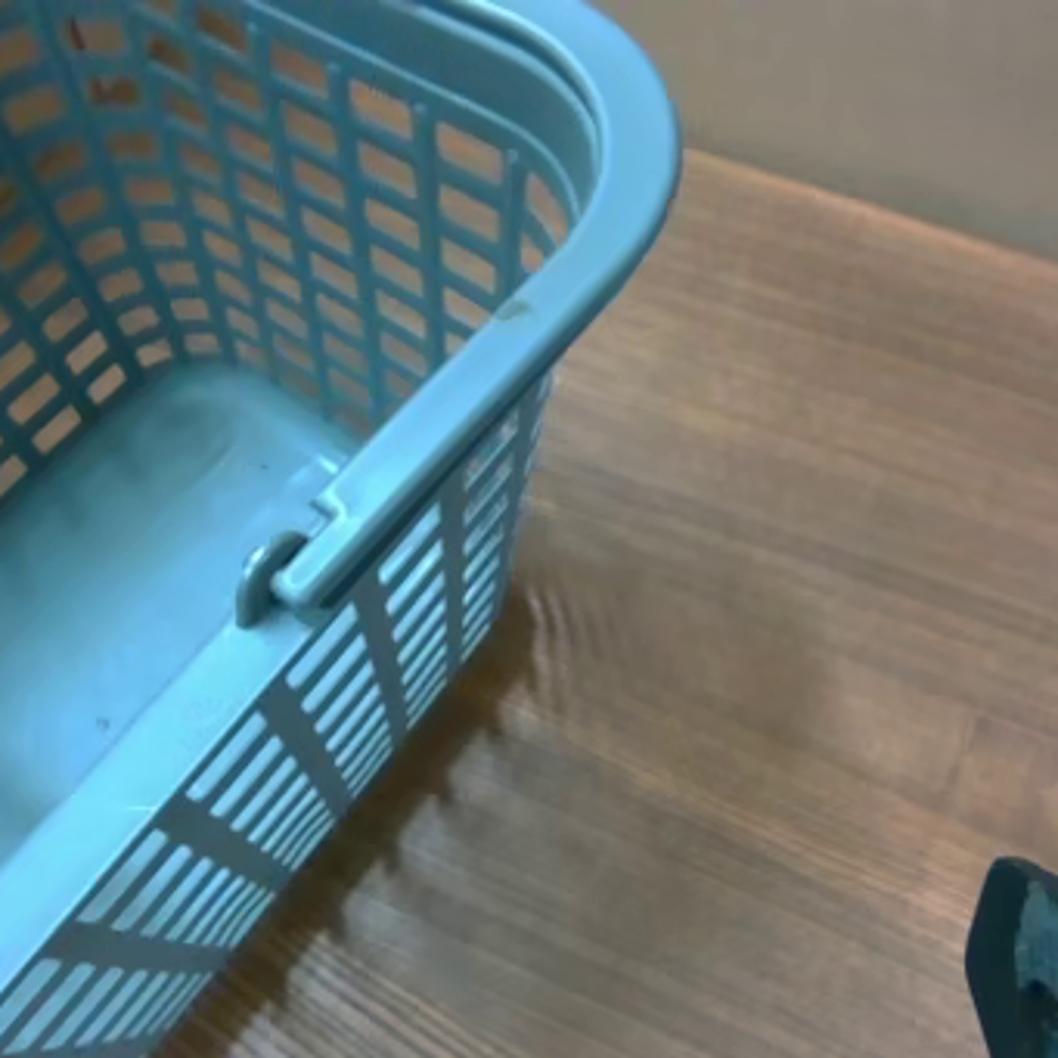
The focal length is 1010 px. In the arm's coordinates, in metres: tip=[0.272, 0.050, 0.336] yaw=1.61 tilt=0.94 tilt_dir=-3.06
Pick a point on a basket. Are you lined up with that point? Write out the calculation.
Basket: pixel (29, 311)
Going straight down, the gripper lands at: (514, 1048)
Gap right in the image: about -0.209 m
Gap up in the image: about 0.288 m
Image right, in the arm's axes = (cos(yaw), sin(yaw)) = (cos(1.61), sin(1.61)) = (-0.039, 0.999)
Image up, in the arm's axes = (-sin(yaw), cos(yaw)) = (-0.999, -0.039)
Move = gap right * image right + gap up * image up = -0.209 * (-0.039, 0.999) + 0.288 * (-0.999, -0.039) = (-0.280, -0.220) m
Goal = tip + move = (0.272, 0.050) + (-0.280, -0.220) = (-0.008, -0.170) m
Distance to move = sqrt((-0.280)^2 + (-0.220)^2) = 0.356 m
Lined up (within 0.02 m)? 0.356 >= 0.02, so no
